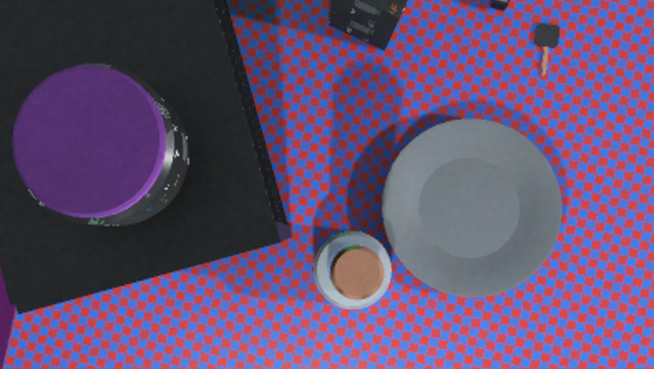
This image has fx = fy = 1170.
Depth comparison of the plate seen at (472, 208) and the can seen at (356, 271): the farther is the plate.
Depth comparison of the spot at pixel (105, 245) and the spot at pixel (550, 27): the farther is the spot at pixel (550, 27).
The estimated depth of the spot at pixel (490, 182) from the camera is 135 centimetres.
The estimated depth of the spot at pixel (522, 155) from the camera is 134 centimetres.
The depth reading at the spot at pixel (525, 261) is 134 centimetres.
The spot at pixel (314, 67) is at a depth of 136 centimetres.
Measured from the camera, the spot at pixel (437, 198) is 135 centimetres away.
